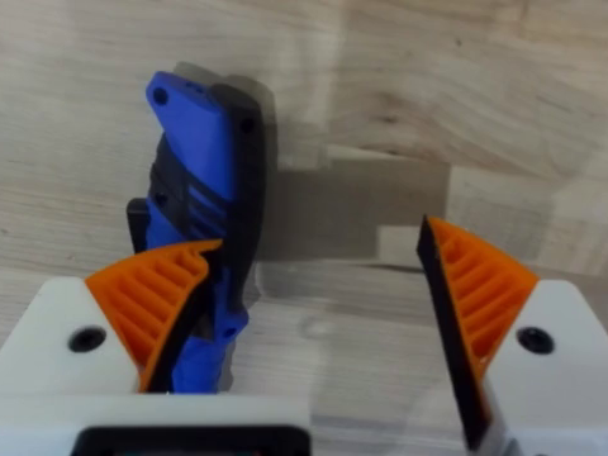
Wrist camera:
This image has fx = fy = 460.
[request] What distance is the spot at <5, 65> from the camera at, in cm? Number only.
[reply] 19.6
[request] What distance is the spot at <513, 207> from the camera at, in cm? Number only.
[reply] 22.6
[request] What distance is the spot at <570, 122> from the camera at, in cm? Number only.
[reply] 21.1
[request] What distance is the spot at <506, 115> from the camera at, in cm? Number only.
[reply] 20.7
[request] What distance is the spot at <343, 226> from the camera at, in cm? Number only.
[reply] 22.8
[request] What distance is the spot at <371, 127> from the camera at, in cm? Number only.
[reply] 20.4
